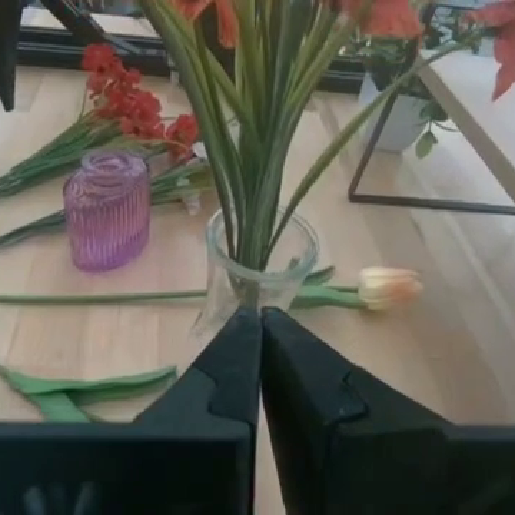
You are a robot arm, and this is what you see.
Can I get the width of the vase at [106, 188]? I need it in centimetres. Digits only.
5.9
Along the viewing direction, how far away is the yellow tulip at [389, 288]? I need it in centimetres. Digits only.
33.3
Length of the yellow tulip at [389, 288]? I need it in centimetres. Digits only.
4.6
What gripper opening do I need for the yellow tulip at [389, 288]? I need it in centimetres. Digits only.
2.9
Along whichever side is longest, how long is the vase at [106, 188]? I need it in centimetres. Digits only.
8.5
